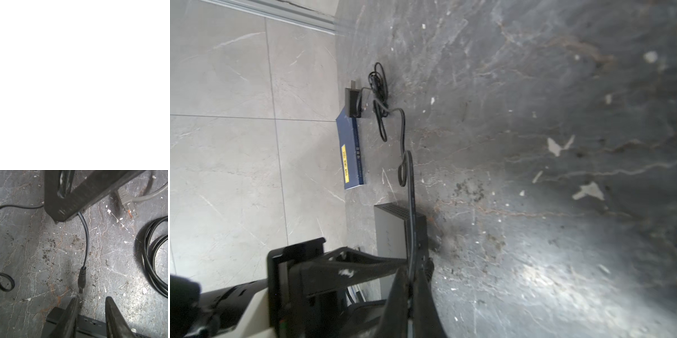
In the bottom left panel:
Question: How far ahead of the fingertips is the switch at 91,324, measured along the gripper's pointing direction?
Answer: Around 0.8 cm

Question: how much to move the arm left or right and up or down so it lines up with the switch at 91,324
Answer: 0.2 cm to the right, 4.3 cm down

